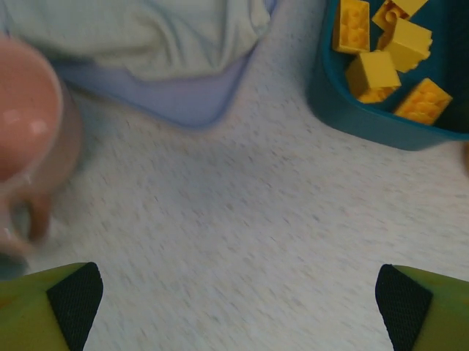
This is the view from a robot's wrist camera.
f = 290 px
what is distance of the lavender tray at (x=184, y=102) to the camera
roughly 27.2 cm
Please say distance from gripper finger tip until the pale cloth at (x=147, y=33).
roughly 23.3 cm
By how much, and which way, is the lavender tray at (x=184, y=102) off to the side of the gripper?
left: 5.3 cm
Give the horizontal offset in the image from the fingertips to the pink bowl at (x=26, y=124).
left: 18.5 cm
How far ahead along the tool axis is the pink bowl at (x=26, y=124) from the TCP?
roughly 16.7 cm
